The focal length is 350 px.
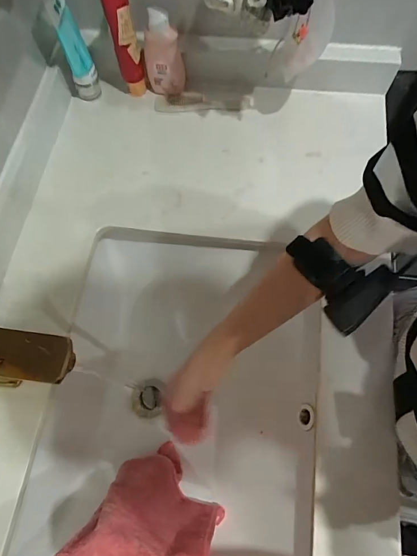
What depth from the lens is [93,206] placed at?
484mm

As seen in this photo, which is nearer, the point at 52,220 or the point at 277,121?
the point at 52,220

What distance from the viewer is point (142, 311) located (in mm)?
580

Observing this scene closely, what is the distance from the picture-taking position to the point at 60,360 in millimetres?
295

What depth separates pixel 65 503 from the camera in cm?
44.1

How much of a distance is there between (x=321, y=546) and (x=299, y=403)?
14.3 centimetres

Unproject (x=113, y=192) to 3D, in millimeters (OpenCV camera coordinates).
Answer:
(-134, -119, 497)

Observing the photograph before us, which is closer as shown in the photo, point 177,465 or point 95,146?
point 177,465

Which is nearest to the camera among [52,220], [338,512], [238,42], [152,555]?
[152,555]

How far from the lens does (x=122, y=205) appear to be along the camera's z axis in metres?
0.485

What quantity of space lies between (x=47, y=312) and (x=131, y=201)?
186 mm

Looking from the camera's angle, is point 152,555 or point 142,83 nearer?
point 152,555

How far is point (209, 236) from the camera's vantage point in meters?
0.469

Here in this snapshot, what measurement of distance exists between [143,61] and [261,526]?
650mm

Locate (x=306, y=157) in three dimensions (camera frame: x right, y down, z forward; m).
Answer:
(0.140, -0.172, 0.514)

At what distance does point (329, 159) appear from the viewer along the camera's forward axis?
0.508 meters

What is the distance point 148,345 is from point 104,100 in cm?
40.0

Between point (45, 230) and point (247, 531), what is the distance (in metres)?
0.454

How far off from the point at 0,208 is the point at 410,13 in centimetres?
57.8

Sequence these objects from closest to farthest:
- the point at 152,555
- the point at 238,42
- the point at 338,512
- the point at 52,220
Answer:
the point at 152,555, the point at 338,512, the point at 52,220, the point at 238,42

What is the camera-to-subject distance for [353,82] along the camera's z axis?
0.537m

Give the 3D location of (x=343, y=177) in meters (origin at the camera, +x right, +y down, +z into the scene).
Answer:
(0.183, -0.135, 0.484)

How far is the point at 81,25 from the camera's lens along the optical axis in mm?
535
